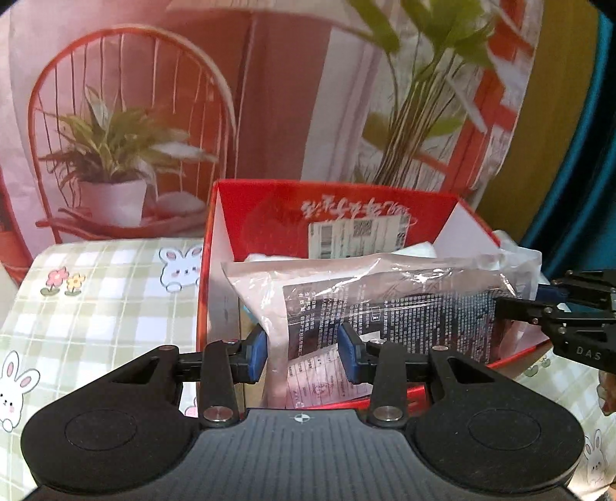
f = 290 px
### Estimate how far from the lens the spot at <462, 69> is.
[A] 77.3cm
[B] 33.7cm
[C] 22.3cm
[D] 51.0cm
[B] 33.7cm

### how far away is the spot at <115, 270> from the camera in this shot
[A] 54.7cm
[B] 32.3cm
[B] 32.3cm

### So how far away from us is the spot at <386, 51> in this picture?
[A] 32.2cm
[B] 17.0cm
[A] 32.2cm

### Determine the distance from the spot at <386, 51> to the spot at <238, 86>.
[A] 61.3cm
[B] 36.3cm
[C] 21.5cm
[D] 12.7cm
[C] 21.5cm

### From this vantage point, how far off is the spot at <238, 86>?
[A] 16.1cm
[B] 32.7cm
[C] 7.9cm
[B] 32.7cm

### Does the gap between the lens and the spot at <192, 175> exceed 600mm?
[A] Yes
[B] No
[B] No

